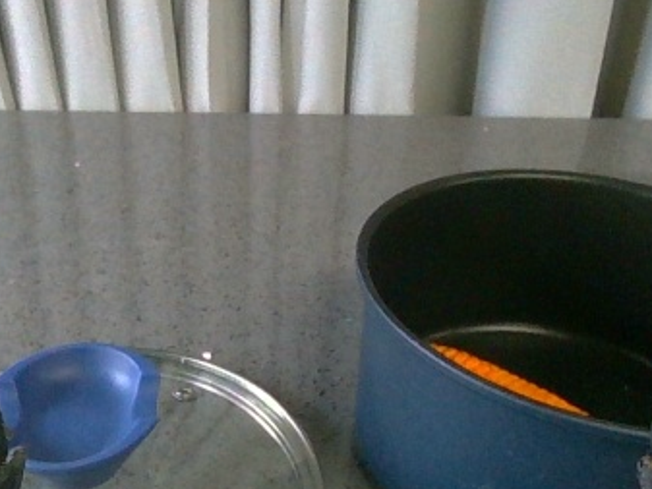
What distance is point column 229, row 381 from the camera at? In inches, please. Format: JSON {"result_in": 13.2}
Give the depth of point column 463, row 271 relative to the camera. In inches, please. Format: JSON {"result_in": 14.7}
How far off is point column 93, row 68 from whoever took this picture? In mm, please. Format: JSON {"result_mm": 631}
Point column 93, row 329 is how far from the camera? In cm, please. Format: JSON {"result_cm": 38.0}
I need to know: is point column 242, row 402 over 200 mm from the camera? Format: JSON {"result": true}
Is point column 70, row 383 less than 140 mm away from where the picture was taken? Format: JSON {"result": false}
